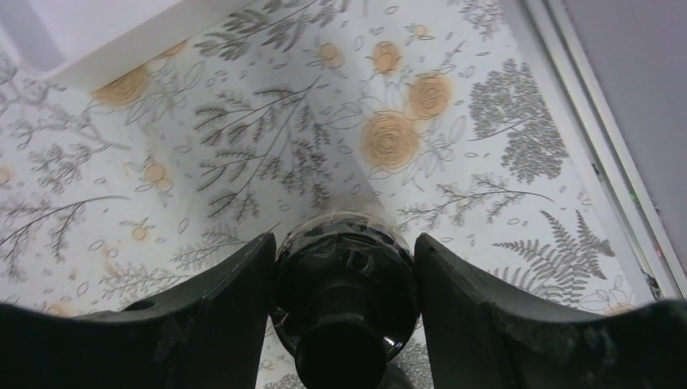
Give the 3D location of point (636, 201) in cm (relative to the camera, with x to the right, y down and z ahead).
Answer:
(23.6, 0.2, 28.2)

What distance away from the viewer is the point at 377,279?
12.4cm

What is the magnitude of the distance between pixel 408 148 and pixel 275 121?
92mm

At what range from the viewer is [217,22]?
222 millimetres

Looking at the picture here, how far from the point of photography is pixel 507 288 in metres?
0.088

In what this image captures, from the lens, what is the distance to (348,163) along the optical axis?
24.0 centimetres

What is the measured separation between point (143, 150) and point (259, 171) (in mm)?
75

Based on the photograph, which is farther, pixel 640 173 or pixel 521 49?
pixel 640 173

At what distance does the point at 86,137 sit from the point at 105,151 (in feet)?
0.048

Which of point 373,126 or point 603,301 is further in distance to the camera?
point 603,301

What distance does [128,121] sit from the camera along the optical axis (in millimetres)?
224

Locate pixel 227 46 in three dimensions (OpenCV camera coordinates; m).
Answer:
(-0.077, -0.098, 0.224)

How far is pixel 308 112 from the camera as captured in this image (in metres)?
0.233

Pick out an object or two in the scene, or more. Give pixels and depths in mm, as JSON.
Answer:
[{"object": "black lid", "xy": [340, 356], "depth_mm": 102}]

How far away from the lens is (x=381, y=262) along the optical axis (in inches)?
4.88

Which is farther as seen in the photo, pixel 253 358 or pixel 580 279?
pixel 580 279

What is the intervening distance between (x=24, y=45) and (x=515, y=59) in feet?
0.965

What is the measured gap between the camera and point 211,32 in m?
0.222
